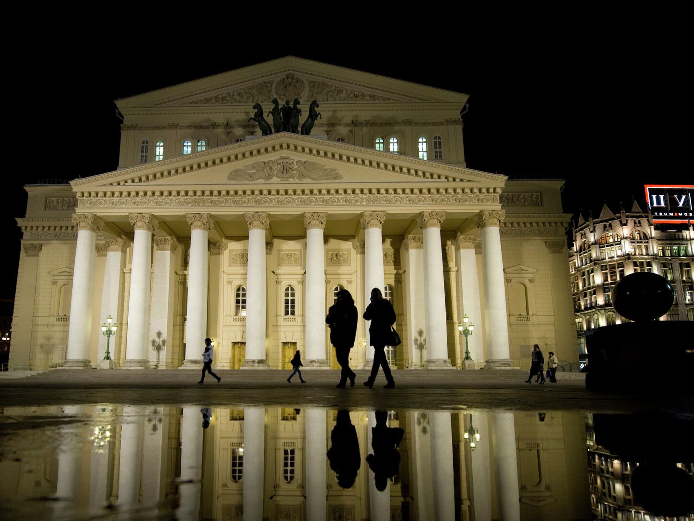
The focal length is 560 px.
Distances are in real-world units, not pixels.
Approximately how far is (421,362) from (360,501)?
27644mm

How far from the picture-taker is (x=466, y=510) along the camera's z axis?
6.80 feet

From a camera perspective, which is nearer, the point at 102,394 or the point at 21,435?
the point at 21,435

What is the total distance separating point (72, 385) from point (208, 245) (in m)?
17.9

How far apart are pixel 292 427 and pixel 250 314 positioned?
76.5ft

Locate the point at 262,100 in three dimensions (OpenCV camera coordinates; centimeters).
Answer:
(-554, -1051, 3653)

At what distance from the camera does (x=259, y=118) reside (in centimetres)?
3141

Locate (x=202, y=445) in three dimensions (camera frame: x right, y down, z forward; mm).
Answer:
(-870, 1113, 3337)

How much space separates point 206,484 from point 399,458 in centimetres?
106

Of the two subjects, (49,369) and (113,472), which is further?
(49,369)

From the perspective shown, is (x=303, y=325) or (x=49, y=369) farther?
(x=303, y=325)

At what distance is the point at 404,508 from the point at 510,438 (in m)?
1.91

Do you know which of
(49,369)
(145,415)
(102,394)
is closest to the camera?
(145,415)

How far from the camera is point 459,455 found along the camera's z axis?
126 inches

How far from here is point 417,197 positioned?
28731mm

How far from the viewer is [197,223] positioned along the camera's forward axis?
2823 cm

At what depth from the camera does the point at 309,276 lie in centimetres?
2774

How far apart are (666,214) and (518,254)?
1586 inches

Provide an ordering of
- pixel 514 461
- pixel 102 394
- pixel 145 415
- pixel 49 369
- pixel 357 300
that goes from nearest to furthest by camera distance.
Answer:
pixel 514 461 < pixel 145 415 < pixel 102 394 < pixel 49 369 < pixel 357 300

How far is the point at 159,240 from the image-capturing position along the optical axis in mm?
31037

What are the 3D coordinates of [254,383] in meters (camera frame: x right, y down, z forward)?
(-3.27, 4.33, 19.64)

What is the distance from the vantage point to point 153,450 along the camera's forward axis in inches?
120

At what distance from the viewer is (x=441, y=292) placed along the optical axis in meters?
27.7
